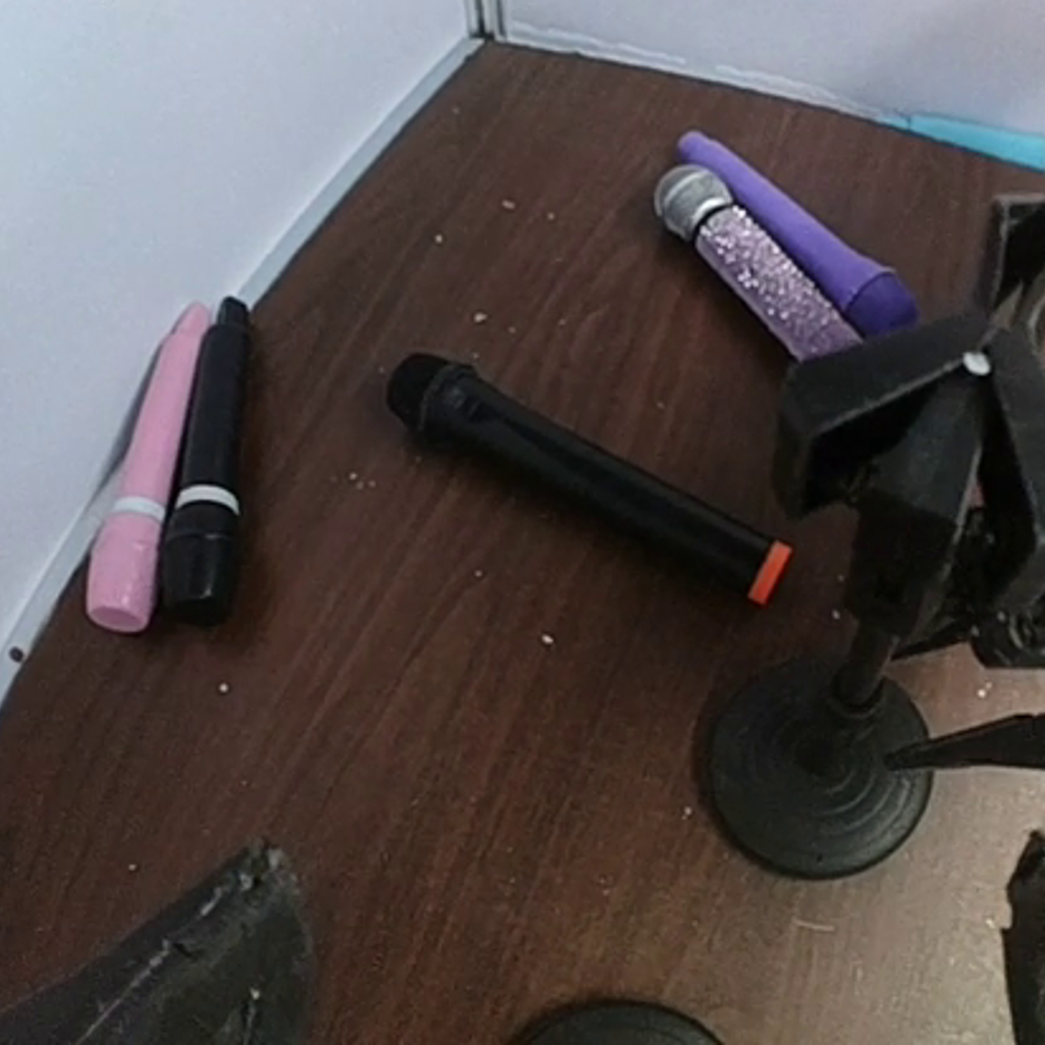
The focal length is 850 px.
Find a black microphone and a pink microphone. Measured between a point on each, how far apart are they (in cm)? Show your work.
Black microphone: at (442, 399), depth ≈ 45.7 cm
Pink microphone: at (123, 577), depth ≈ 39.8 cm
Gap across the image ≈ 19.6 cm
Depth gap = 45.7 - 39.8 = 5.9 cm
Straight-line distance = sqrt(gap across the image^2 + depth gap^2) = sqrt(19.6^2 + 5.9^2) = 20.5 cm
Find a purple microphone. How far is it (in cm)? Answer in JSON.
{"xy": [866, 290], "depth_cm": 51.1}
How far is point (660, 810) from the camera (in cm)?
38.5
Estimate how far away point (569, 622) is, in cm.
43.6
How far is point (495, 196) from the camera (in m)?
0.612
